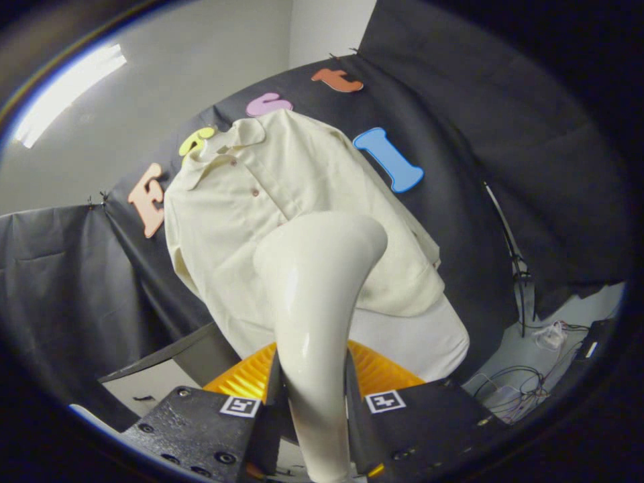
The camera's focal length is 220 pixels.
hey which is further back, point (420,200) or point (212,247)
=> Between point (212,247) and point (420,200), the one that lies farther from the camera is point (420,200).
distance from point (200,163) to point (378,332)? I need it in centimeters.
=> The real-world distance between point (200,163) and point (378,332) is approximately 52.0 cm.
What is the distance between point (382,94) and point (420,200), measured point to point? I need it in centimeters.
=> The distance of point (382,94) from point (420,200) is about 58.5 cm.
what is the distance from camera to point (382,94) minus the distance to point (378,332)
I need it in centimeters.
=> Along the depth axis, point (382,94) lies beyond point (378,332) by 39.4 cm.
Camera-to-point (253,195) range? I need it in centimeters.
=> In this image, the depth of point (253,195) is roughly 37.4 cm.
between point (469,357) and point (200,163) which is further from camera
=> Looking at point (469,357) and point (200,163), the one further back is point (469,357).
